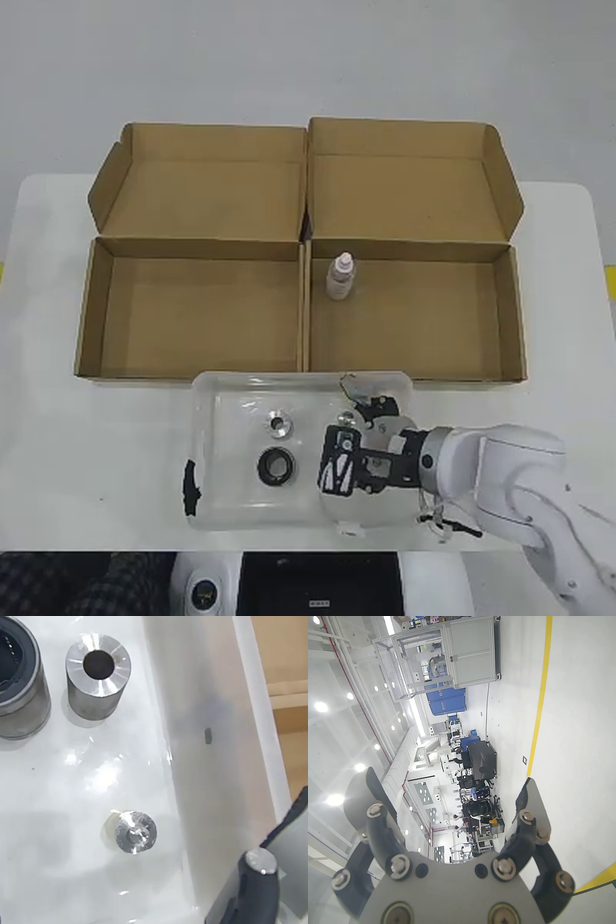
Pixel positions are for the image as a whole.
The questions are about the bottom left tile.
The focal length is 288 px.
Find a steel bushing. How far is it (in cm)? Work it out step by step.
Pixel: (96, 681)
Edges: (67, 679), (130, 673)
Apparent size = √((130 − 67)² + (679 − 673)²) = 63 px
Real size ≈ 3.6 cm
Distance = focal length × real size / apparent size = 288 × 3.6 / 63 = 16.5 cm
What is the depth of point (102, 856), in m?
0.21
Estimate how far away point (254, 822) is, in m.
0.14
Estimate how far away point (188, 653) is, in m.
0.18
